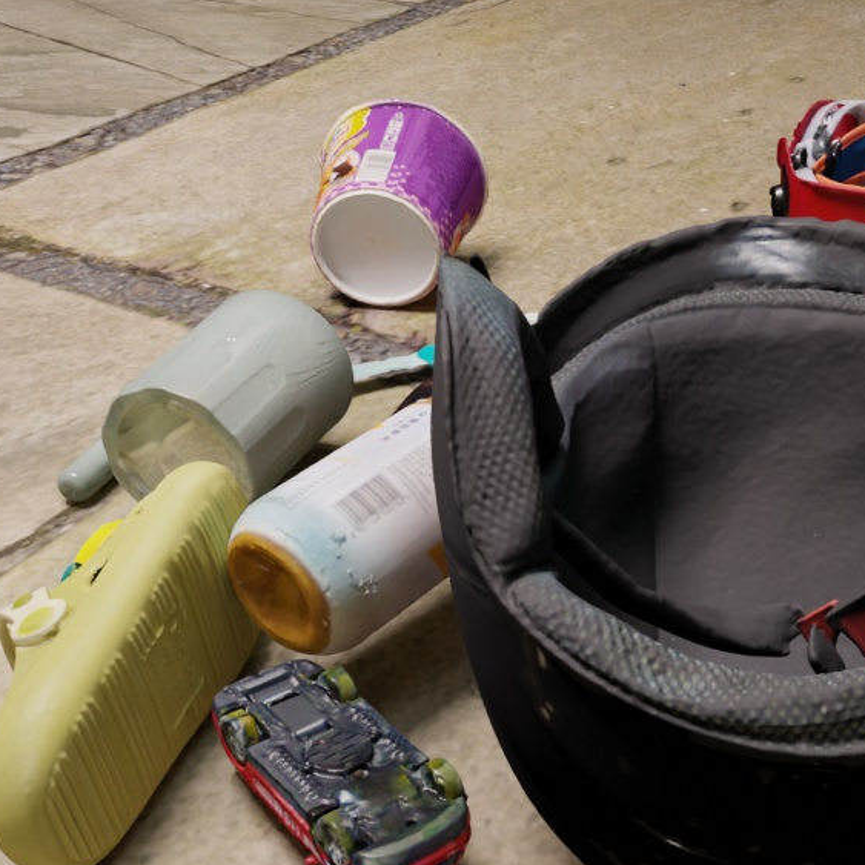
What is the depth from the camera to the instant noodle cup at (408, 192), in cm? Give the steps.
Edge pixels: (398, 100), (398, 308)
Real size across the view: about 13.1 cm
Apparent size = 308 - 100 = 208 px
Focal length: about 1410 px
Depth = focal length * real size / apparent size = 1410 * 13.1 / 208 = 88.8 cm
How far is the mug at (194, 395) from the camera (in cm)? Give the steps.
Edge pixels: (75, 505), (306, 303)
Real size across the view: about 15.1 cm
Apparent size = sqrt((306 - 75)^2 + (505 - 303)^2) = 307 px
Depth = focal length * real size / apparent size = 1410 * 15.1 / 307 = 69.4 cm
